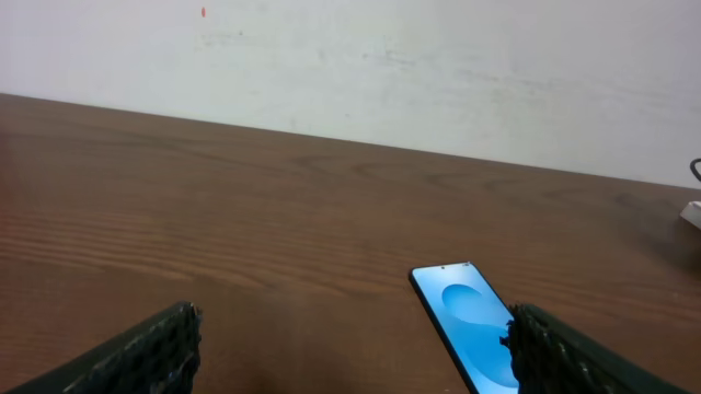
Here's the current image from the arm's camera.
How far does the hand have to reach forward to get level with the phone? [mm] Leave out the unit.
171
Is the gripper more to the left than the phone is?
Yes
